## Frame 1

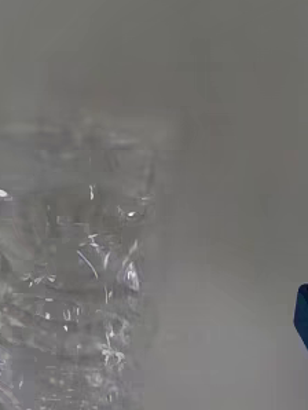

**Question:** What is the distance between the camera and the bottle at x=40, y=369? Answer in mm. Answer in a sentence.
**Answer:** From the lens, the bottle at x=40, y=369 is about 194 mm away.

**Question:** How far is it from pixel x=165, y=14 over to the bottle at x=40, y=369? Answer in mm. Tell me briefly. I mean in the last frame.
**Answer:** Straight-line distance, pixel x=165, y=14 to the bottle at x=40, y=369: 129 mm.

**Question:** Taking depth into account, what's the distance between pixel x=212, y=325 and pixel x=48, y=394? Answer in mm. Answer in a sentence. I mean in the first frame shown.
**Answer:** The straight-line distance between pixel x=212, y=325 and pixel x=48, y=394 is 63 mm.

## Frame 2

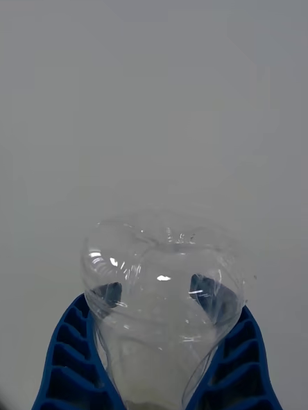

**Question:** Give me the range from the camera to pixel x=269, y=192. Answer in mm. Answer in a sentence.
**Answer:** From the lens, pixel x=269, y=192 is about 254 mm away.

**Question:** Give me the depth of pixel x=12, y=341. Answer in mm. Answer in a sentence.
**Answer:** The camera is separated from pixel x=12, y=341 by 393 mm.

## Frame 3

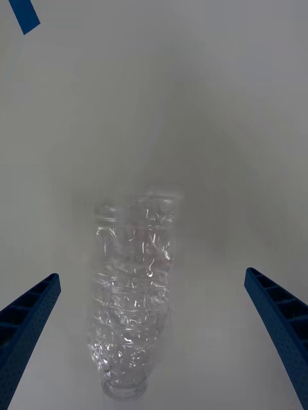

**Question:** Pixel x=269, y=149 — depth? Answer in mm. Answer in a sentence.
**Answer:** Pixel x=269, y=149 is at a depth of 190 mm.

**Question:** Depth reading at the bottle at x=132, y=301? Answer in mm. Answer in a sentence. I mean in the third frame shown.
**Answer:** The distance between the camera and the bottle at x=132, y=301 comes out to 213 mm.

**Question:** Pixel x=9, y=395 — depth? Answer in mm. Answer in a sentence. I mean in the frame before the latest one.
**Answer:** Pixel x=9, y=395 is at a depth of 419 mm.

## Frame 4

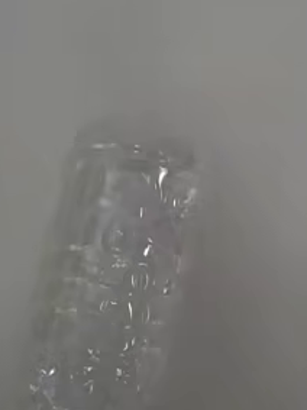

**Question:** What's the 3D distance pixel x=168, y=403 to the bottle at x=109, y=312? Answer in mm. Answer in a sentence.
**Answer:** A string stretched from pixel x=168, y=403 to the bottle at x=109, y=312 would measure 49 mm.

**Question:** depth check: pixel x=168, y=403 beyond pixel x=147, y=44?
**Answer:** no

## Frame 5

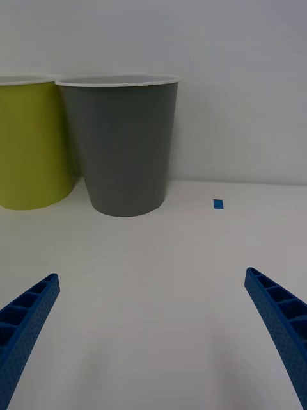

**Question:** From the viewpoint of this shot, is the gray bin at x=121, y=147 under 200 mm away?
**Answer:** no

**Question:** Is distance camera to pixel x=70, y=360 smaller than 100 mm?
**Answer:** no

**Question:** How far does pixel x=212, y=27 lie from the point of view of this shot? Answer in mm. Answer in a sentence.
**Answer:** Pixel x=212, y=27 has a depth from the camera of 456 mm.

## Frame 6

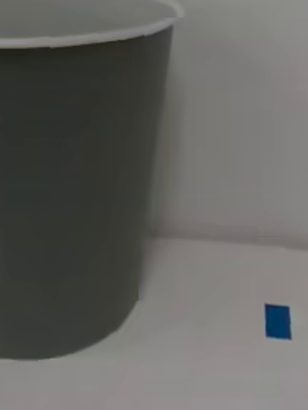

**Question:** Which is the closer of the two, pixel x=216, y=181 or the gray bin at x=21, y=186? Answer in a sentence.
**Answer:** Between the gray bin at x=21, y=186 and pixel x=216, y=181, the nearer to the camera turns out to be the gray bin at x=21, y=186.

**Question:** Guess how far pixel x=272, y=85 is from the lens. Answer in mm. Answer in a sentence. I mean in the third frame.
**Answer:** Relative to the camera, pixel x=272, y=85 sits at a depth of 188 mm.

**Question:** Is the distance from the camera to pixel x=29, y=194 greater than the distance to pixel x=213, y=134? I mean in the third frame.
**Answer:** yes

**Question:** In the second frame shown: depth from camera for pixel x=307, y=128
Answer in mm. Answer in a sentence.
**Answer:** Measured from the camera, pixel x=307, y=128 is 243 mm away.

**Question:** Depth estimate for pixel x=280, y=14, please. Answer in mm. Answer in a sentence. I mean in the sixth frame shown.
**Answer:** Pixel x=280, y=14 has a depth from the camera of 459 mm.

